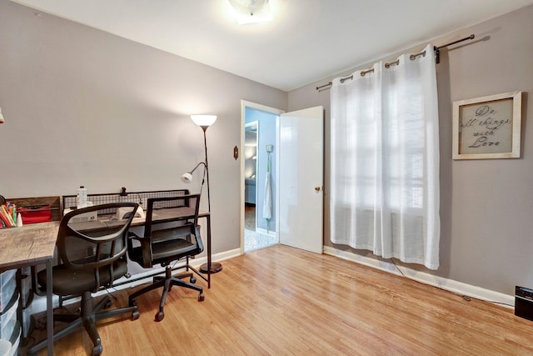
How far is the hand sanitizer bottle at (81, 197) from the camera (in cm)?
194.2
